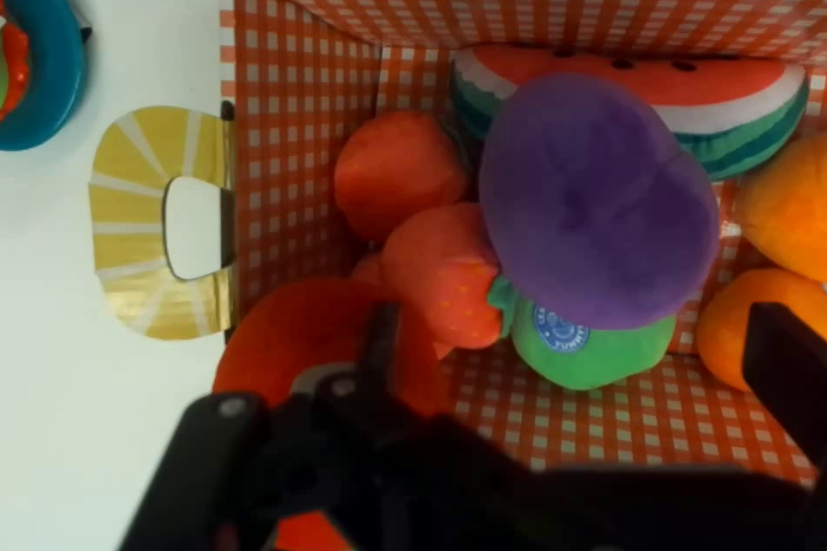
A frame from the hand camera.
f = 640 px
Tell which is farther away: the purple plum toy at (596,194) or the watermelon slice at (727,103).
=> the watermelon slice
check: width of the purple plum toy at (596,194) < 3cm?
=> no
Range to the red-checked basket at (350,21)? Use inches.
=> 9.1in
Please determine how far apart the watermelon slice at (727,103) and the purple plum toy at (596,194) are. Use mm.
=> 83mm
